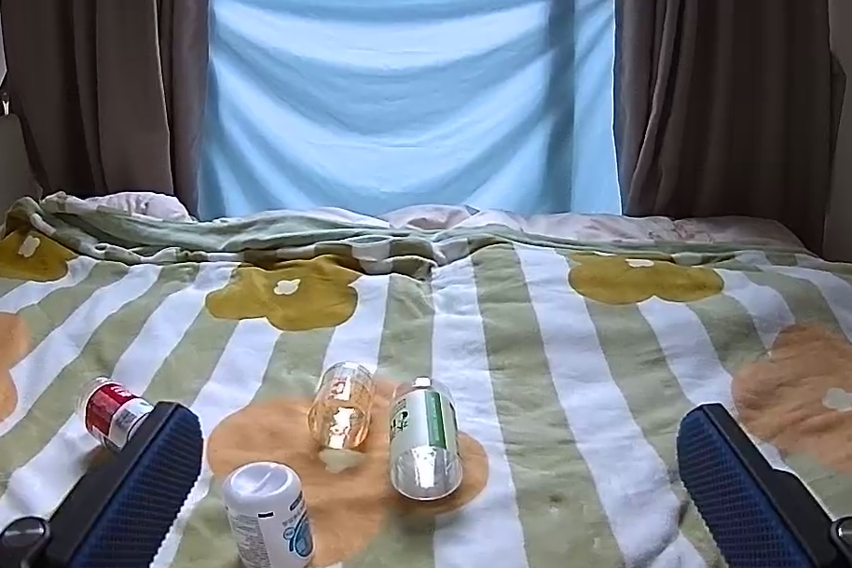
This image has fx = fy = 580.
**Sweeping your eyes across this photo in one direction, from which side, left or right, should you start so that the green-labelled bottle seen at (423, 438) is seen before the white bottle seen at (269, 520)?
Options: right | left**
right

**Reading the scene right to left like a line of text, which comes first, the white bottle seen at (269, 520) or the green-labelled bottle seen at (423, 438)?
Options: the white bottle | the green-labelled bottle**
the green-labelled bottle

